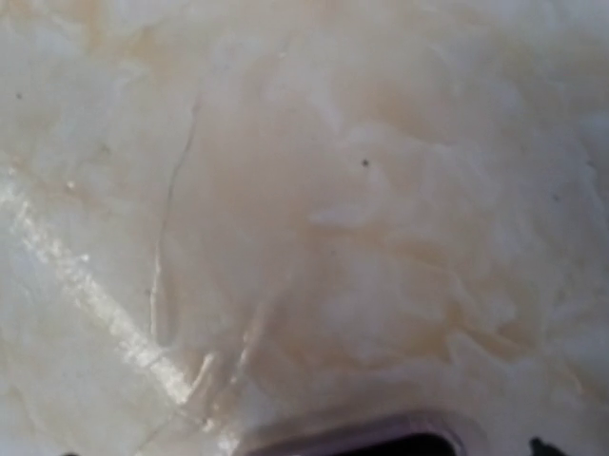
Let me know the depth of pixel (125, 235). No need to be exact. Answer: 0.15 meters
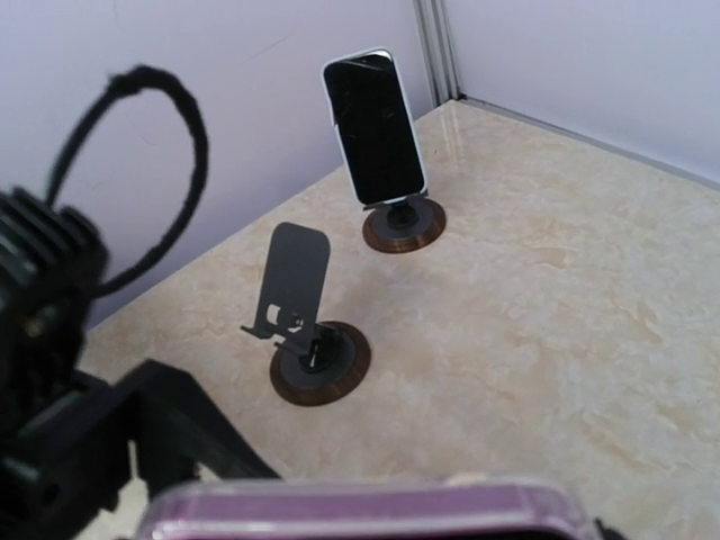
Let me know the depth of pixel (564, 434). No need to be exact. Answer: 0.40 meters
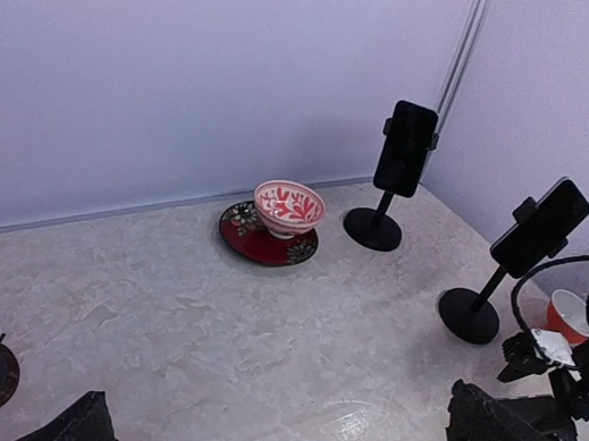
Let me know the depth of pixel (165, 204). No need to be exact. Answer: 0.67 meters
